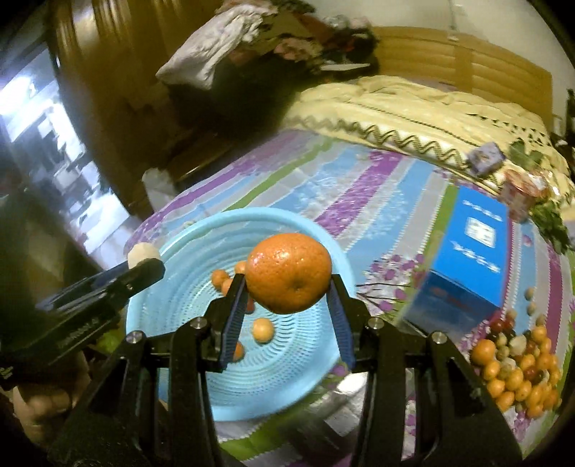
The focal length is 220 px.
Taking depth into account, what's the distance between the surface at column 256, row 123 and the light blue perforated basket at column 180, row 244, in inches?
40.1
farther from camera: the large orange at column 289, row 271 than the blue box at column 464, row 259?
no
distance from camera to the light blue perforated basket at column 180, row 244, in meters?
0.384
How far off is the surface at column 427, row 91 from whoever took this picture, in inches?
32.6
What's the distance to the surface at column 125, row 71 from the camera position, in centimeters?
83.9
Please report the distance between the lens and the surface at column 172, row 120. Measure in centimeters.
119.1
